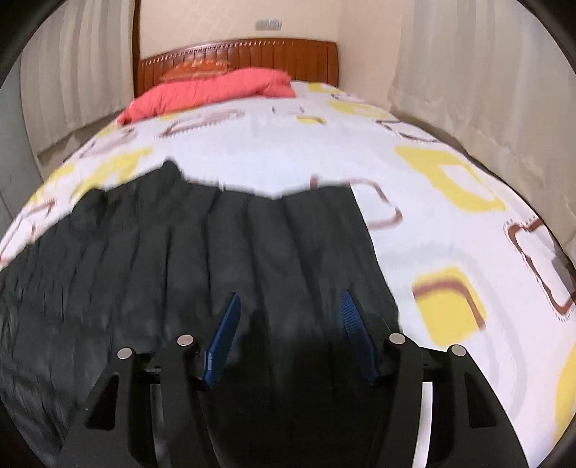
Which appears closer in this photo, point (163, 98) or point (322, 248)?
point (322, 248)

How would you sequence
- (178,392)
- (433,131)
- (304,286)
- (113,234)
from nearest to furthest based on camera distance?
(178,392), (304,286), (113,234), (433,131)

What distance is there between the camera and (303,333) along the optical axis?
133 mm

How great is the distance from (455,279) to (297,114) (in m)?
0.63

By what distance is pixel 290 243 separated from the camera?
0.604ft

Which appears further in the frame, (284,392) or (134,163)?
(134,163)

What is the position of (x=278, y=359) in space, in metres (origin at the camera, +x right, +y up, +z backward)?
(-0.008, -0.071, -0.122)

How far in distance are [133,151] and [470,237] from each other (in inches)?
29.99

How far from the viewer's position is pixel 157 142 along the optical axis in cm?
48.3

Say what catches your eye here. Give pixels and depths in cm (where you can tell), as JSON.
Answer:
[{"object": "red quilt", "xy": [208, 93], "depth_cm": 80.3}, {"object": "bedsheet", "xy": [450, 223], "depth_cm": 26.4}, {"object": "wooden headboard", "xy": [237, 53]}]

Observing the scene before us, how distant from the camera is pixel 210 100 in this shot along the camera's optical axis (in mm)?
802

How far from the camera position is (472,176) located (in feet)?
1.25

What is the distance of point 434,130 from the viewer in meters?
0.55

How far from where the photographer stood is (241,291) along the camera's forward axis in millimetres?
153

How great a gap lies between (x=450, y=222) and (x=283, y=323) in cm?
28.3

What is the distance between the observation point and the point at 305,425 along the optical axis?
92mm

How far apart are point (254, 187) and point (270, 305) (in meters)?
0.20

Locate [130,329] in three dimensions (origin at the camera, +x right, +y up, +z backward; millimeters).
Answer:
(-119, -64, -123)
